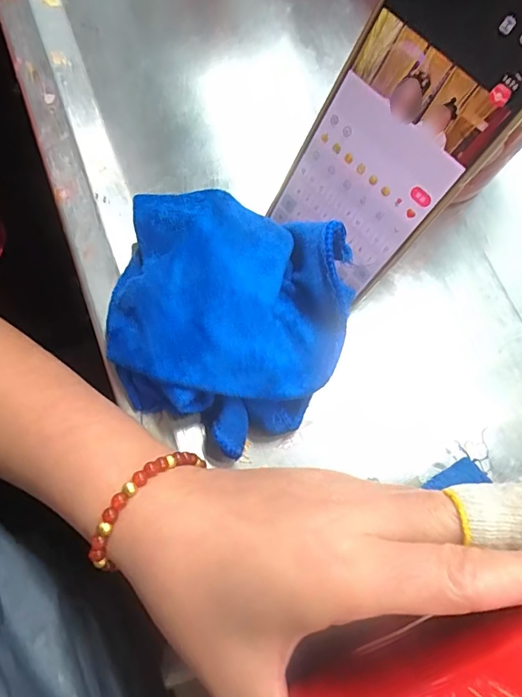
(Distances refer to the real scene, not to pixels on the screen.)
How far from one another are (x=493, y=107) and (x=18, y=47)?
1.071 feet

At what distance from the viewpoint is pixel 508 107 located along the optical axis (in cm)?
17.5

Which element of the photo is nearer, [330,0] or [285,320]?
[285,320]

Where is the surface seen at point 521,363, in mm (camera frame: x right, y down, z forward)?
(152, 9, 268)

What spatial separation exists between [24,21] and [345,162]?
24.5 centimetres

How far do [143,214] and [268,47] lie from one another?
178 millimetres

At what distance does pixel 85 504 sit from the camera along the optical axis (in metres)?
0.18

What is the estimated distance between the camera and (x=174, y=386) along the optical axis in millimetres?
220

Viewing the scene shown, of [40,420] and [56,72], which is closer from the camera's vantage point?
[40,420]

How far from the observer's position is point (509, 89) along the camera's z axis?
173mm

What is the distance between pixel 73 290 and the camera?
802 millimetres

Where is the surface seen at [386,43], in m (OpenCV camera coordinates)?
(0.052, -0.128, 0.192)

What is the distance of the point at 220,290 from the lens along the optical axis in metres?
0.22

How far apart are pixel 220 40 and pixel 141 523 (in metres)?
0.33

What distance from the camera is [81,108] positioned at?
313 millimetres

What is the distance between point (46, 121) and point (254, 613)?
316 millimetres

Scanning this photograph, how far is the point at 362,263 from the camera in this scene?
0.805 ft

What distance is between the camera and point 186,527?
169mm

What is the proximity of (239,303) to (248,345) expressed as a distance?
0.02 m

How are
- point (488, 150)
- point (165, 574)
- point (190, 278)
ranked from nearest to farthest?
point (165, 574) < point (488, 150) < point (190, 278)

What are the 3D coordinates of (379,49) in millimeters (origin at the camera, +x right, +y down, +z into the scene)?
(50, -127, 195)

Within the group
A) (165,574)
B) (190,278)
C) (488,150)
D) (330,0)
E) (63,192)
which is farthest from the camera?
(330,0)
